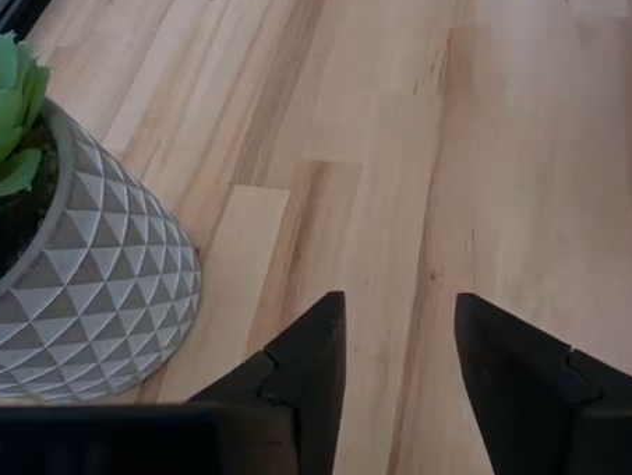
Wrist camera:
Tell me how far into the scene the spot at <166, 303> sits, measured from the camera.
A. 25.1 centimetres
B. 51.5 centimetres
A
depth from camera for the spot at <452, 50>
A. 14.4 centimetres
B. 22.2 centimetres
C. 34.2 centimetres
C
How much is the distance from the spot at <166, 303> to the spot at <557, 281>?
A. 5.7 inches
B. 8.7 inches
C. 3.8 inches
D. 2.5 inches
B
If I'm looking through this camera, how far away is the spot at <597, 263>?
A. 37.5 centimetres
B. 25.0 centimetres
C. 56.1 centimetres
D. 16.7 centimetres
B
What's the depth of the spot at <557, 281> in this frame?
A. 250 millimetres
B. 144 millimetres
A
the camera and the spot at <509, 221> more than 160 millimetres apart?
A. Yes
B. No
A
